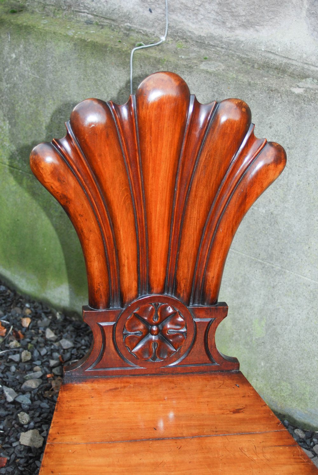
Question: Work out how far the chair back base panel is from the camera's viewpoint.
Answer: 1.17 meters

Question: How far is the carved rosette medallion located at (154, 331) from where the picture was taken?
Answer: 1.17 meters

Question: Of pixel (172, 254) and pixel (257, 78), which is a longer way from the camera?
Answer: Pixel (257, 78)

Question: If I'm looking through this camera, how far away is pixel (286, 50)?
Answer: 1.43 meters

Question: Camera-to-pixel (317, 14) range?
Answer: 1.38 meters

